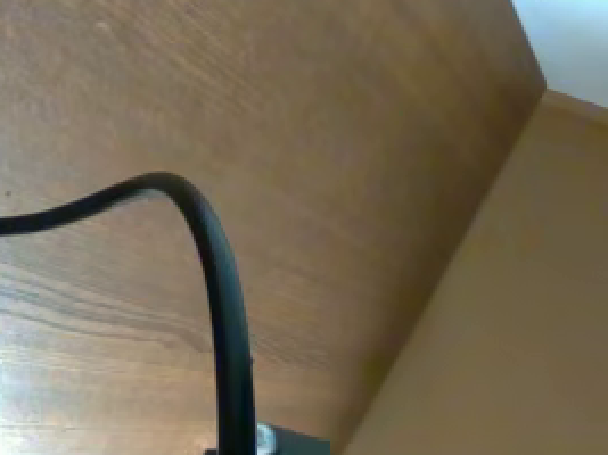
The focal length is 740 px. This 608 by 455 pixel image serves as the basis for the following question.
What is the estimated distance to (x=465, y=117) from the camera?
0.789 meters

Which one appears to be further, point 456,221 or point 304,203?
point 456,221

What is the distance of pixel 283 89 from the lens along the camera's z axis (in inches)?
20.62

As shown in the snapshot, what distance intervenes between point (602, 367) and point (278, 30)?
571 millimetres

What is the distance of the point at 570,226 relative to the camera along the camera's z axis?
899mm

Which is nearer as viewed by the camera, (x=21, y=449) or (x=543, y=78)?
(x=21, y=449)

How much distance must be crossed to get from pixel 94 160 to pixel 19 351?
4.86 inches

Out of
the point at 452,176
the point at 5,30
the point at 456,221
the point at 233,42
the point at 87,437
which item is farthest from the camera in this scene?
the point at 456,221

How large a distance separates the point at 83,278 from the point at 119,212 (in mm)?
47

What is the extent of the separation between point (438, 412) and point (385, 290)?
0.193 meters

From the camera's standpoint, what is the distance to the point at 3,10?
333 millimetres

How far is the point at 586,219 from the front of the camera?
0.894 m

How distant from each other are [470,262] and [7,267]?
0.654 metres

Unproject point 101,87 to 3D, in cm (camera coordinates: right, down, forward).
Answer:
(-11.0, -7.6, 39.6)

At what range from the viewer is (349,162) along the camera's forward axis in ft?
2.101

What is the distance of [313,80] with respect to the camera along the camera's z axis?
0.550 metres

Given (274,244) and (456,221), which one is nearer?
(274,244)

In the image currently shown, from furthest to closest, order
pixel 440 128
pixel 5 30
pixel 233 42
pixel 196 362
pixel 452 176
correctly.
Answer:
1. pixel 452 176
2. pixel 440 128
3. pixel 196 362
4. pixel 233 42
5. pixel 5 30

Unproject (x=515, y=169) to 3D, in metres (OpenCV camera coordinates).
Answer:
(0.263, -0.073, 0.944)

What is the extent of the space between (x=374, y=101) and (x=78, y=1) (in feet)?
1.046

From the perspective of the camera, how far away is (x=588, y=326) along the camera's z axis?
33.93 inches

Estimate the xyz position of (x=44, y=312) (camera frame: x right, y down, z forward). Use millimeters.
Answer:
(-156, 51, 433)

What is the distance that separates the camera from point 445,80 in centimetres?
72.1
